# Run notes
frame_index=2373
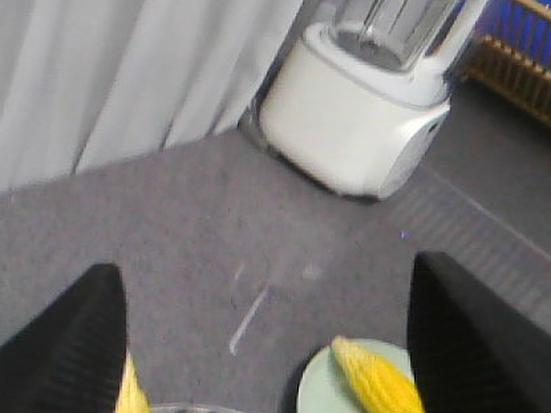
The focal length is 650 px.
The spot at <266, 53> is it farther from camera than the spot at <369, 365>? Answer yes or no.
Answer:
Yes
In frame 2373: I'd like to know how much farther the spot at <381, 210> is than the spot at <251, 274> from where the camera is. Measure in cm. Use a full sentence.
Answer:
The depth of the spot at <381, 210> exceeds that of the spot at <251, 274> by 19.9 cm.
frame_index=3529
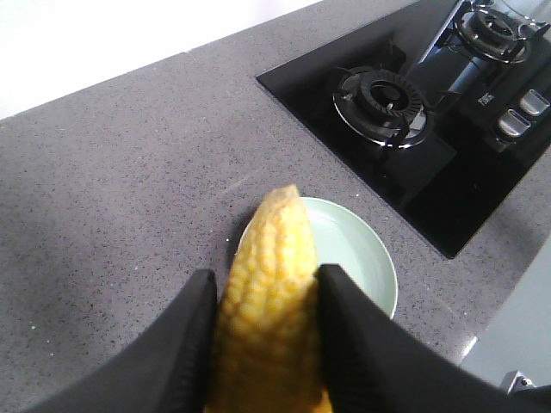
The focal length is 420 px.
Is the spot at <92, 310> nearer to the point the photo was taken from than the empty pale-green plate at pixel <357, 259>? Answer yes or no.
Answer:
Yes
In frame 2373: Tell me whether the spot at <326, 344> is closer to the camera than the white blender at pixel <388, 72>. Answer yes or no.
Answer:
Yes
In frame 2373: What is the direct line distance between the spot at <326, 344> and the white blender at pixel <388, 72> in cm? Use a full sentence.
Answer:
The spot at <326, 344> and the white blender at pixel <388, 72> are 33.3 cm apart.
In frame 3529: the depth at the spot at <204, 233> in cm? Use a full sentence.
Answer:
Seen from the camera, the spot at <204, 233> lies at a depth of 52.3 cm.
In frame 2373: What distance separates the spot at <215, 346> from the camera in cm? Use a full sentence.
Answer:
From the lens, the spot at <215, 346> is about 59.1 cm away.
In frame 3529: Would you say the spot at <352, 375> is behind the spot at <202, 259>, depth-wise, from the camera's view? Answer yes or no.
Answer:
No
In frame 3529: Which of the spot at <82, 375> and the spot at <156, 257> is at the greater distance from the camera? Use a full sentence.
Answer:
Checking the spot at <82, 375> against the spot at <156, 257>, the farther from the camera turns out to be the spot at <156, 257>.
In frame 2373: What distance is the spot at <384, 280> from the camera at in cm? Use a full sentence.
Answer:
The camera is separated from the spot at <384, 280> by 76.5 cm.
